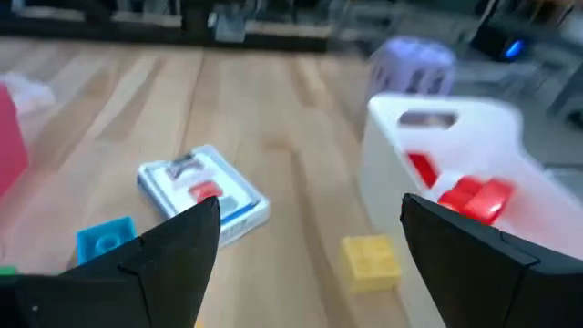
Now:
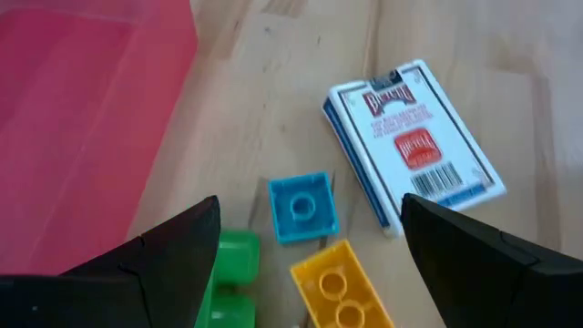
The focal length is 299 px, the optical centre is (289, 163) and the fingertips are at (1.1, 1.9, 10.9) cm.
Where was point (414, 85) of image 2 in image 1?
[203, 158]
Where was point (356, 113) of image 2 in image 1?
[159, 179]
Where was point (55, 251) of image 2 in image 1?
out of view
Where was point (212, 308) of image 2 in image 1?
out of view
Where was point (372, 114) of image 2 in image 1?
[171, 179]
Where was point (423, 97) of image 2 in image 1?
[209, 164]
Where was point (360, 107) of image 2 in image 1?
[162, 176]
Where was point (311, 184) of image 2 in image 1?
[118, 228]
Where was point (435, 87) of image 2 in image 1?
[218, 157]
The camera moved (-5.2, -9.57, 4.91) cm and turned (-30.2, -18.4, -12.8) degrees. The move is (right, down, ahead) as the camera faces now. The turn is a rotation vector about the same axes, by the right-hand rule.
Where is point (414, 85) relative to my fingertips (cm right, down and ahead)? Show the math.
In image 1: (203, 158)
Lens distortion: small
Corrected for the turn = (203, 158) rotated by (30.2, 18.4, 12.8) degrees = (320, -25)
Shift in y = -25 - 85 = -110 px
Pixels from centre = -25 - 163 = -188 px
Depth = (focal length * move down - pixels from centre * move ahead) / shift = (299 * (-9.57) - (-188) * 4.91) / (-110) = (-2861.43 - (-923.08)) / (-110) = -1938.35 / (-110) = 17.6 cm
Right of the camera = (x - centre x) * depth / focal length = (414 - 289) * 17.6 / 299 = 7.4 cm
Down from the camera = (y - centre y) * depth / focal length = (85 - 163) * 17.6 / 299 = -4.6 cm
From the fingertips = (right, down, depth) - fingertips = (7.4, -4.6, 17.6) - (1.1, 1.9, 10.9) = (6.3, -6.5, 6.7) cm
Between the fingers? no
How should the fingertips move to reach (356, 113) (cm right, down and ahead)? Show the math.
In image 1: (159, 179)
Lens distortion: small
Corrected for the turn = (159, 179) rotated by (30.2, 18.4, 12.8) degrees = (272, -6)
Shift in y = -6 - 113 = -119 px
Pixels from centre = -6 - 163 = -169 px
Depth = (focal length * move down - pixels from centre * move ahead) / shift = (299 * (-9.57) - (-169) * 4.91) / (-119) = (-2861.43 - (-829.79)) / (-119) = -2031.64 / (-119) = 17.1 cm
Right of the camera = (x - centre x) * depth / focal length = (356 - 289) * 17.1 / 299 = 3.8 cm
Down from the camera = (y - centre y) * depth / focal length = (113 - 163) * 17.1 / 299 = -2.9 cm
From the fingertips = (right, down, depth) - fingertips = (3.8, -2.9, 17.1) - (1.1, 1.9, 10.9) = (2.7, -4.8, 6.2) cm
Between the fingers? no
